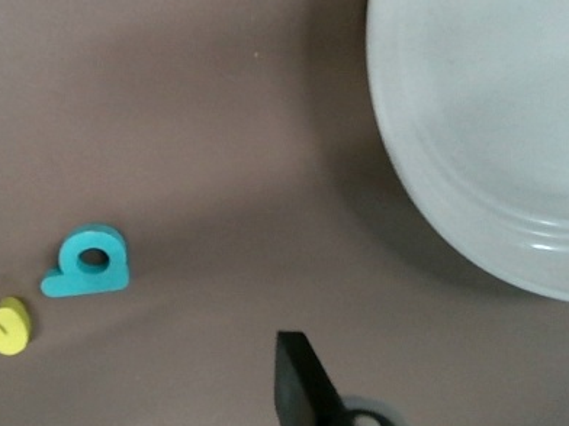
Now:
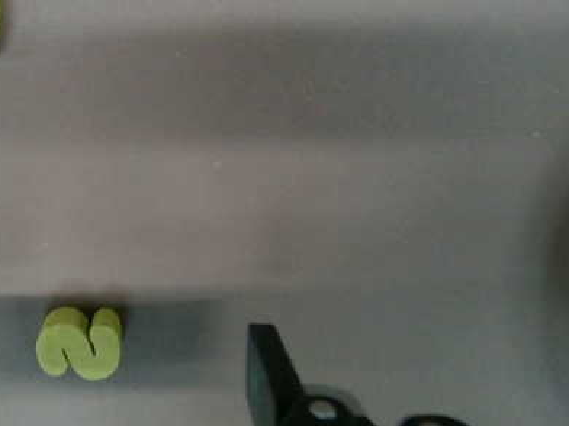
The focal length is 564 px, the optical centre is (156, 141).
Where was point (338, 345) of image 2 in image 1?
[191, 266]
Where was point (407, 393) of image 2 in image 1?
[261, 285]
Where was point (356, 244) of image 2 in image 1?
[166, 185]
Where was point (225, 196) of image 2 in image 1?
[54, 183]
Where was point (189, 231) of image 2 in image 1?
[40, 218]
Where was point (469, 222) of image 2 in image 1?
[241, 139]
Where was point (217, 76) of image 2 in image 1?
[8, 99]
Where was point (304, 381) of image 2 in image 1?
[179, 303]
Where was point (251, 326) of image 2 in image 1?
on the gripper
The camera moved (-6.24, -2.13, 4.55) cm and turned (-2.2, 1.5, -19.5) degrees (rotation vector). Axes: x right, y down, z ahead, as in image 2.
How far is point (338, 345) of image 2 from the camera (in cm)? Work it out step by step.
Same point in image 1: (191, 266)
Lens distortion: small
Corrected for the turn = (191, 266) rotated by (2.2, -1.5, 19.5) degrees = (137, 246)
Parallax in x = 137 - 338 = -201 px
Pixels from centre = 137 - 156 = -19 px
Depth = (focal length * move right - pixels from centre * move ahead) / parallax = (564 * (-6.24) - (-19) * 4.55) / (-201) = (-3519.36 - (-86.45)) / (-201) = -3432.91 / (-201) = 17.1 cm
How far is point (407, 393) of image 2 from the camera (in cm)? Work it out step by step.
Same point in image 1: (261, 285)
Lens distortion: small
Corrected for the turn = (261, 285) rotated by (2.2, -1.5, 19.5) degrees = (195, 286)
Parallax in x = 195 - 407 = -212 px
Pixels from centre = 195 - 156 = 39 px
Depth = (focal length * move right - pixels from centre * move ahead) / parallax = (564 * (-6.24) - 39 * 4.55) / (-212) = (-3519.36 - 177.45) / (-212) = -3696.81 / (-212) = 17.4 cm
